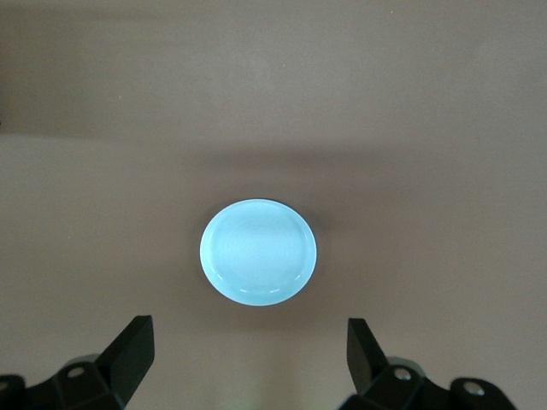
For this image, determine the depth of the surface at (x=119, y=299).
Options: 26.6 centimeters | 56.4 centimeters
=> 56.4 centimeters
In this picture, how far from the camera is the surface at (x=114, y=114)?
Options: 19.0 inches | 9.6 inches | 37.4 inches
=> 19.0 inches
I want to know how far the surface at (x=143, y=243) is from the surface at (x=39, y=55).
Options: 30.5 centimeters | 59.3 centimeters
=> 30.5 centimeters
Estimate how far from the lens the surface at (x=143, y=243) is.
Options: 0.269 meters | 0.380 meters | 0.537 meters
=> 0.537 meters
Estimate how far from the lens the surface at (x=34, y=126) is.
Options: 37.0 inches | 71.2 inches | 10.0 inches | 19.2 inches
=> 19.2 inches
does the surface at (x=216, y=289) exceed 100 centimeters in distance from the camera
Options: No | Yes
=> No
